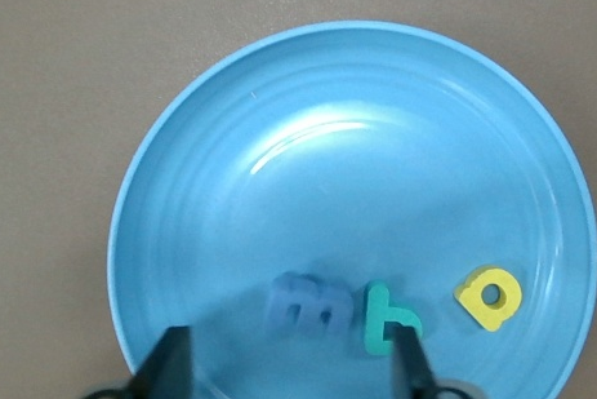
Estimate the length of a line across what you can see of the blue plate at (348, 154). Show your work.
True size: about 19.4 cm
Edge pixels: (115, 320), (577, 161)
Apparent size = sqrt((577 - 115)^2 + (320 - 161)^2) = 489 px
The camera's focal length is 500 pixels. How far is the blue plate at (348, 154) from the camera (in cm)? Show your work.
Depth = focal length * true size / apparent size = 500 * 19.4 / 489 = 19.8 cm
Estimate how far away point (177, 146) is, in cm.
20.4
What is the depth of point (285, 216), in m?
0.218
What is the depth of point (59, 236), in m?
0.219
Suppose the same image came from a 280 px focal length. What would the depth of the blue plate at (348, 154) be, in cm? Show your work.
Depth = focal length * true size / apparent size = 280 * 19.4 / 489 = 11.1 cm
